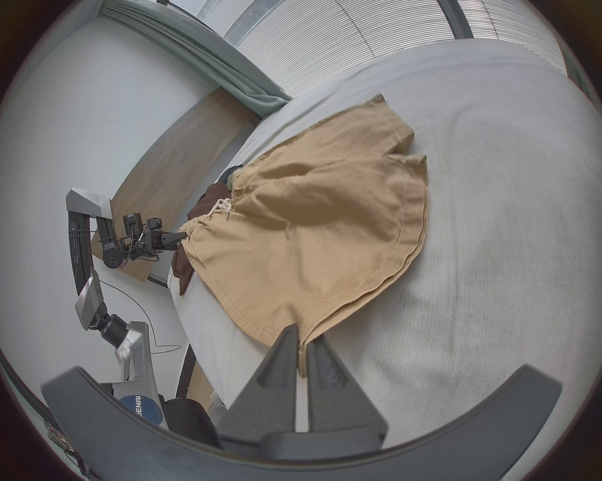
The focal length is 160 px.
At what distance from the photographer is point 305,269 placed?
17.4cm

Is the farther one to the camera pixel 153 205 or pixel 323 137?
pixel 153 205

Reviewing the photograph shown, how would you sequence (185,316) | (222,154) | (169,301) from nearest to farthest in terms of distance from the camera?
(185,316), (169,301), (222,154)

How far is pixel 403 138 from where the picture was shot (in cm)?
16.0

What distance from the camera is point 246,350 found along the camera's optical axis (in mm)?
184

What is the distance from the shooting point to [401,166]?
0.14 metres

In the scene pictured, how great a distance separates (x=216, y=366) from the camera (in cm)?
20.4

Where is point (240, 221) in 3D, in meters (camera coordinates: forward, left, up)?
(0.318, 0.123, 0.039)

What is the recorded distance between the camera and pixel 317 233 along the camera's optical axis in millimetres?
191

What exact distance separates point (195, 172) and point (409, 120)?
1.11 meters

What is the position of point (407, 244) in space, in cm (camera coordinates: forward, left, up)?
(12.2, -9.0, -0.2)

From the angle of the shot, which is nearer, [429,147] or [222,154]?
[429,147]

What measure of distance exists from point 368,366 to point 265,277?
15.7 cm

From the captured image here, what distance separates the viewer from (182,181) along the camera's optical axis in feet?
2.71

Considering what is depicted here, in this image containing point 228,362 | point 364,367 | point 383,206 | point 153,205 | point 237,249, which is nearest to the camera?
point 364,367

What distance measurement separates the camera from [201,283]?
376mm

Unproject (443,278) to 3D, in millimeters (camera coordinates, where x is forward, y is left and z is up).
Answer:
(95, -107, -28)

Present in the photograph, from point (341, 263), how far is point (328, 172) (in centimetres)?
10.3

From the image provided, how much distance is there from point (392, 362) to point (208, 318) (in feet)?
1.06

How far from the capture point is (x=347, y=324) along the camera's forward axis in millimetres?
128

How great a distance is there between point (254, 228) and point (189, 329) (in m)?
0.31

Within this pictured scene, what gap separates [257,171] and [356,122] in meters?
0.22

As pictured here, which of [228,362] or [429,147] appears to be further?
[228,362]
